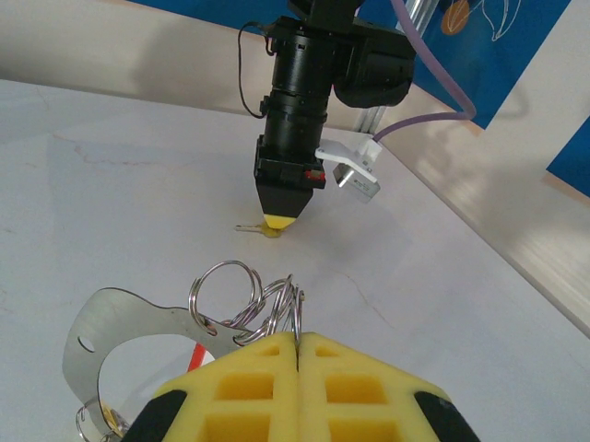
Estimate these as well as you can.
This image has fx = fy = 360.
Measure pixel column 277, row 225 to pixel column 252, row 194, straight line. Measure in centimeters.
9.1 cm
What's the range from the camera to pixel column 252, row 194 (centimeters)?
46.8 cm
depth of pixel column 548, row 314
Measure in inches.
18.2 in
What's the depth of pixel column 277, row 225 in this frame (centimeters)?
39.3 cm
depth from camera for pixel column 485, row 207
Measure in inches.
24.1 in
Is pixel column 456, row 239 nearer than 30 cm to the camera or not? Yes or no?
No
